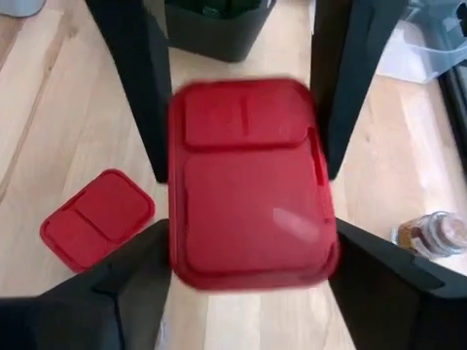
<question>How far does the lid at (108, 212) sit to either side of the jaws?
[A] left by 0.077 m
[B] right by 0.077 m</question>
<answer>A</answer>
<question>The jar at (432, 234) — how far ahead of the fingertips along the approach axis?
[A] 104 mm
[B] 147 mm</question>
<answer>B</answer>
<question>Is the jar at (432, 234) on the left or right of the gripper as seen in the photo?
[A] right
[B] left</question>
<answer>A</answer>
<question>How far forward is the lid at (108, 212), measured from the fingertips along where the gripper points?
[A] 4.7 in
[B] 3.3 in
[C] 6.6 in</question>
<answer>B</answer>
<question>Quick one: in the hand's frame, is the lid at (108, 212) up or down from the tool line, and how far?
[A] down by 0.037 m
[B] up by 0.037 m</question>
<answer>A</answer>
